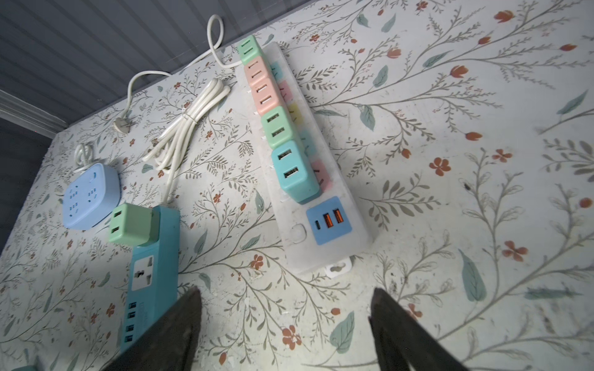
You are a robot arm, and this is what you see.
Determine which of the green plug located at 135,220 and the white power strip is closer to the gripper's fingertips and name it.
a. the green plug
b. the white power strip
b
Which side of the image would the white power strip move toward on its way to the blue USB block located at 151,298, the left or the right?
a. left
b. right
a
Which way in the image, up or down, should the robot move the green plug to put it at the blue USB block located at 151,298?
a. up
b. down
b
